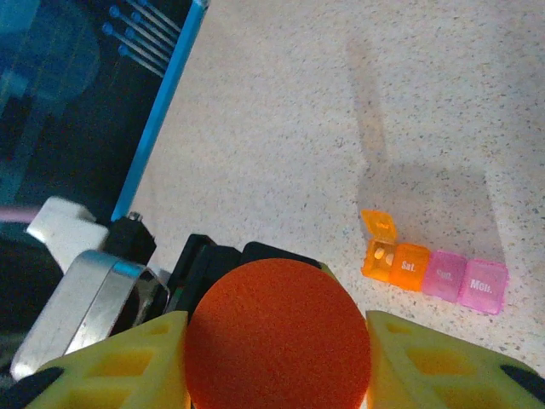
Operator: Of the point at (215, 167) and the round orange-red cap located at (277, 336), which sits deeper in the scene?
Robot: point at (215, 167)
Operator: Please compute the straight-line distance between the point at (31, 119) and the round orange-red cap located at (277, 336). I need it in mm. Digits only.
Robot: 674
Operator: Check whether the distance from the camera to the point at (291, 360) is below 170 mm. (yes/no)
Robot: yes
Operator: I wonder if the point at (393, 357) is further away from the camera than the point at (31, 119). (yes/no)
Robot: no
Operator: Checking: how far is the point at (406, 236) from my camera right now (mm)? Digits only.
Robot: 326
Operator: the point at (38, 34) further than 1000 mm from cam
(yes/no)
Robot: no
